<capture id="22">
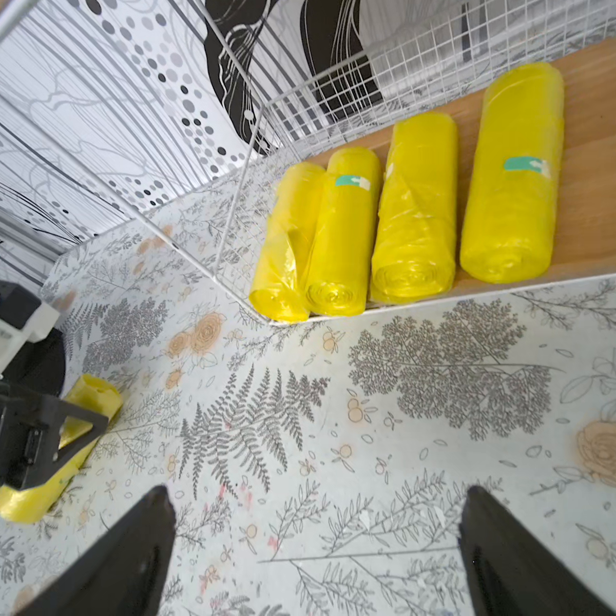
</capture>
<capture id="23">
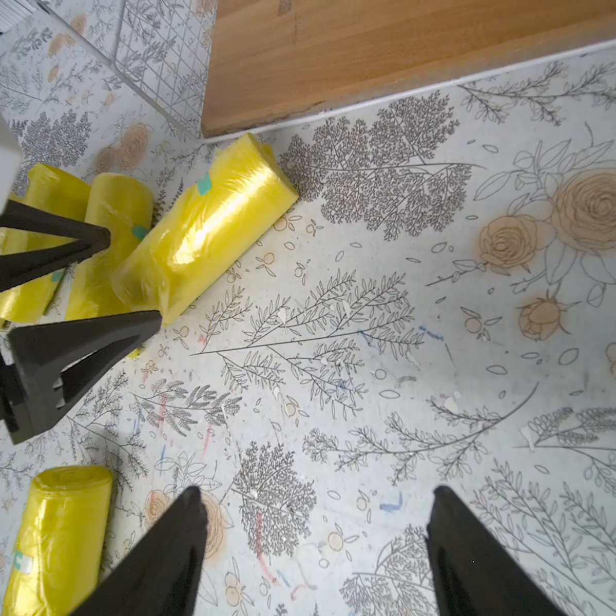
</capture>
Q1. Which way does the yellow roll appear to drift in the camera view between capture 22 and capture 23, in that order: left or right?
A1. left

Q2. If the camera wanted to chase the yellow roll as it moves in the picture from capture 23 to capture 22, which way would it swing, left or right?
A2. right

